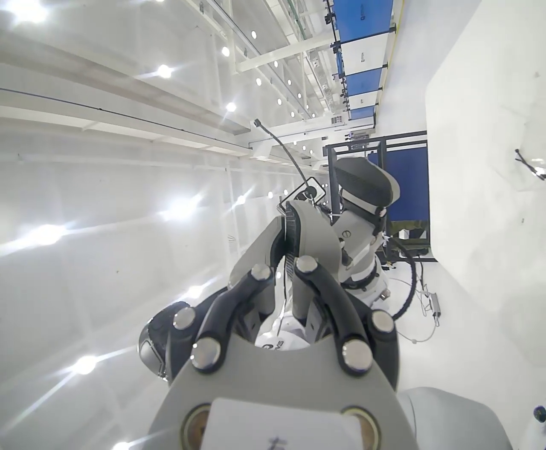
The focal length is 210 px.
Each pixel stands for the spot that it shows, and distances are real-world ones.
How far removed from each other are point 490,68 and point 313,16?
556.9cm

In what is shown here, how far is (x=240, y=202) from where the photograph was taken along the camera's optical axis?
4.83 meters

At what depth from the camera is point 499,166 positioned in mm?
348

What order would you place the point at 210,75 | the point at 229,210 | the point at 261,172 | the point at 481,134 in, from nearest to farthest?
the point at 481,134, the point at 210,75, the point at 229,210, the point at 261,172

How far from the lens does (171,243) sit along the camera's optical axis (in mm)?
3468

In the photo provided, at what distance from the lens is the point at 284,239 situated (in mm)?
119

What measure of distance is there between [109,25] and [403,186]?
12.546 ft

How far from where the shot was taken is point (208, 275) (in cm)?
411.2

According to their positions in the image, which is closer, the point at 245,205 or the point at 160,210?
the point at 160,210

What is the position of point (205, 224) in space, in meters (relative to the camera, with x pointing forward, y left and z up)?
(4.049, 1.377, -0.168)

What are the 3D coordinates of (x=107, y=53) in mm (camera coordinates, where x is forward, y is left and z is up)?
(2293, 2066, 1992)

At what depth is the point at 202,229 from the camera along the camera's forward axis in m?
3.98

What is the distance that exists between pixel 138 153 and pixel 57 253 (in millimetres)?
1678

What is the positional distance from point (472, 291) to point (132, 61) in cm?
387.4

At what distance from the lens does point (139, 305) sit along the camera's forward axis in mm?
3025

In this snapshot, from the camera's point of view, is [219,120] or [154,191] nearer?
[154,191]

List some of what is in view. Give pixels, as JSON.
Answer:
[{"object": "zip tie", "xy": [281, 145]}]

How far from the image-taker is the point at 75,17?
195.5 centimetres
